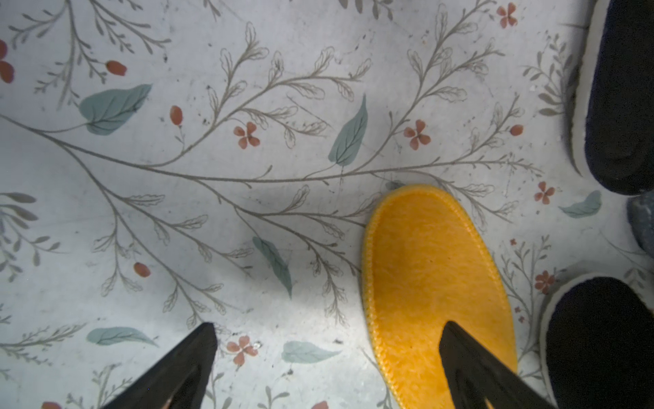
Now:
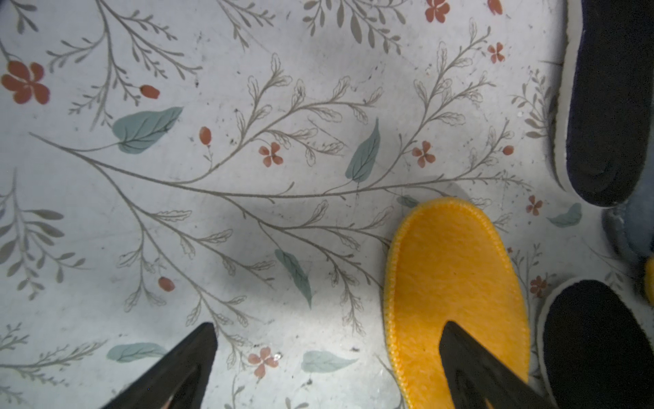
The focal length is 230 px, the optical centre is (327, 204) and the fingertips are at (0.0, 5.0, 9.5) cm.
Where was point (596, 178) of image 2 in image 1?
[620, 163]
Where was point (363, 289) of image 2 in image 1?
[347, 280]
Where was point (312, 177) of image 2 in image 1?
[292, 160]
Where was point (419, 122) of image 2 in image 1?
[413, 98]
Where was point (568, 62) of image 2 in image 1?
[595, 24]
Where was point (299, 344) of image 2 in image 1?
[279, 333]
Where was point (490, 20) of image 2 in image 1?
out of view
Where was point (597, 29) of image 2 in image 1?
out of view
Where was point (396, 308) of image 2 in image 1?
[377, 307]
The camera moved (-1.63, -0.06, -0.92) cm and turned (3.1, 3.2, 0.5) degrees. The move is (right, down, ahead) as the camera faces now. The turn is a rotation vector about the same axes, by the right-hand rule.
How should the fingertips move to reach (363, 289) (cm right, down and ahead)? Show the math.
Match in image 1: (347, 280)
Lens distortion: small
With the camera's turn undone = (347, 280) rotated by (-3.1, -3.2, -0.5) degrees = (335, 294)
Disparity in x = 335 - 363 = -28 px
Pixels from centre = 335 - 327 = 8 px
Depth = (focal length * move right - pixels from centre * move ahead) / disparity = (230 * (-1.63) - 8 * (-0.92)) / (-28) = (-374.9 - (-7.36)) / (-28) = -367.54 / (-28) = 13.1 cm
Right of the camera ≈ 2.1 cm
Down from the camera ≈ 4.6 cm
From the fingertips = (right, down, depth) - fingertips = (2.1, 4.6, 13.1) - (0.0, 5.0, 9.5) = (2.1, -0.4, 3.6) cm
Would closing now pinch that exact spot? no
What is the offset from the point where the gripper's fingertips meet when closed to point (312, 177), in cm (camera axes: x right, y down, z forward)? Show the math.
Match in image 1: (292, 160)
Lens distortion: small
With the camera's turn undone = (292, 160) rotated by (-3.1, -3.2, -0.5) degrees = (279, 173)
Disparity in x = 279 - 312 = -33 px
Pixels from centre = 279 - 327 = -48 px
Depth = (focal length * move right - pixels from centre * move ahead) / disparity = (230 * (-1.63) - (-48) * (-0.92)) / (-33) = (-374.9 - 44.16) / (-33) = -419.06 / (-33) = 12.7 cm
Right of the camera = (x - centre x) * depth / focal length = (312 - 327) * 12.7 / 230 = -0.8 cm
Down from the camera = (y - centre y) * depth / focal length = (177 - 204) * 12.7 / 230 = -1.5 cm
From the fingertips = (right, down, depth) - fingertips = (-0.8, -1.5, 12.7) - (0.0, 5.0, 9.5) = (-0.8, -6.5, 3.2) cm
Would closing now pinch that exact spot? no
